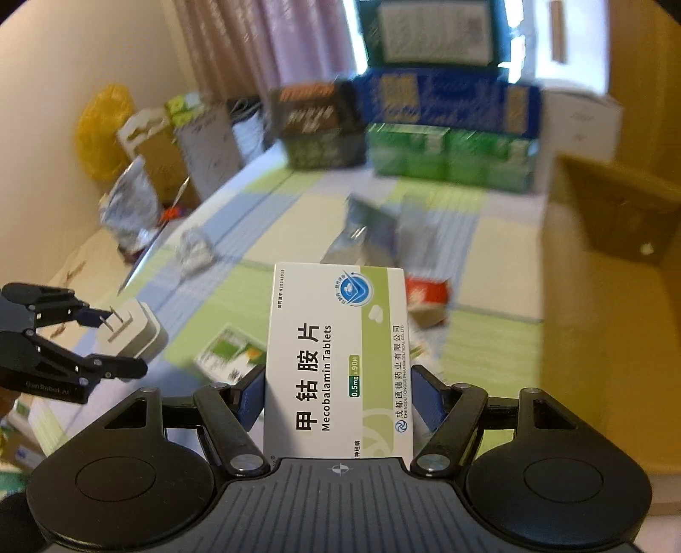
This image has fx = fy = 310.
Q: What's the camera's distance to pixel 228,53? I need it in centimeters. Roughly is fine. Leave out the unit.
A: 129
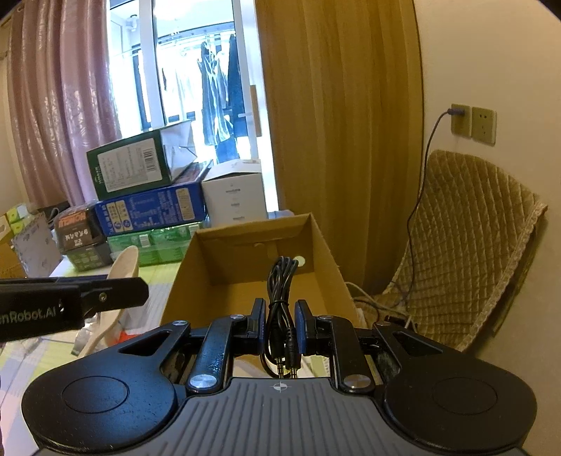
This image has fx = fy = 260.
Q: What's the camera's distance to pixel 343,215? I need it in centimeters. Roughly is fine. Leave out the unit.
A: 80
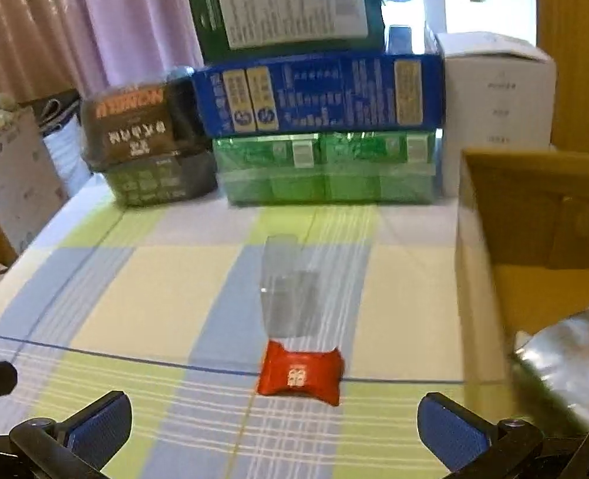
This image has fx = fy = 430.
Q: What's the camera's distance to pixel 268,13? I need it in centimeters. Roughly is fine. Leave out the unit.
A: 41
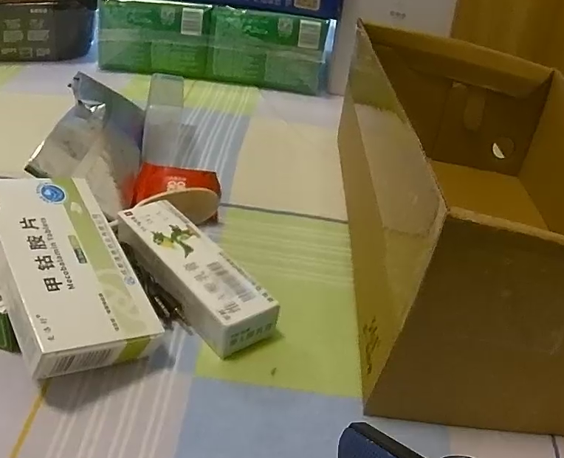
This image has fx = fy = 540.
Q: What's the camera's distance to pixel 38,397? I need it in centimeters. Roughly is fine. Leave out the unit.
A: 25
